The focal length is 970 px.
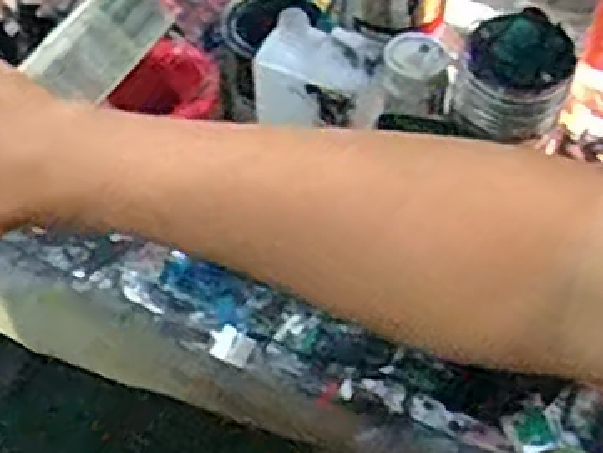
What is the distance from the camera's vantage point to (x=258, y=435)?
0.83 metres

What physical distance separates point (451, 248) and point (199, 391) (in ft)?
1.68

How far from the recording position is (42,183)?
40.3cm

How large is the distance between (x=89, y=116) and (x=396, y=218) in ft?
0.45

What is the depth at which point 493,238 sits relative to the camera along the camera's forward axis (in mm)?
390

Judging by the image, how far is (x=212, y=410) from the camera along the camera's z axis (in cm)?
85.5

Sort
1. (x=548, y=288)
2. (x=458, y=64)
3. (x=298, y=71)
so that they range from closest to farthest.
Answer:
(x=548, y=288) < (x=298, y=71) < (x=458, y=64)

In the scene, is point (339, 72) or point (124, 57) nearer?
point (124, 57)

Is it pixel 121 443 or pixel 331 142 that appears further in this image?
pixel 121 443

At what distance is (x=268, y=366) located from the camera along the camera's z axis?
86.9 cm

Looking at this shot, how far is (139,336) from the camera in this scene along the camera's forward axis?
0.88 m

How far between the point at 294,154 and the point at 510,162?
0.09 metres

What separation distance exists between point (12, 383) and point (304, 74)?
1.178 ft

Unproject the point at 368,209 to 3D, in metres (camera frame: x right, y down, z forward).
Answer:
(0.028, -0.007, 0.402)

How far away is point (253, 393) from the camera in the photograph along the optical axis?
2.823 ft

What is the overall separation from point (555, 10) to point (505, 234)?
89.48 inches

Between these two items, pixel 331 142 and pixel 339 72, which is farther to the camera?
pixel 339 72

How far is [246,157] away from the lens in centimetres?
41.1

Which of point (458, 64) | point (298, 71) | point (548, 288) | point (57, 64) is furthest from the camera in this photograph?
point (458, 64)

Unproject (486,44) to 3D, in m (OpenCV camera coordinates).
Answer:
(0.177, -0.174, 0.921)

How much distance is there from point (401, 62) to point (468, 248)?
1.877 ft

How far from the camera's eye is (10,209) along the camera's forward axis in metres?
0.40

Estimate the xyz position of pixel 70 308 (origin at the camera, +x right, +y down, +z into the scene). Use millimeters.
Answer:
(-208, 74, 886)
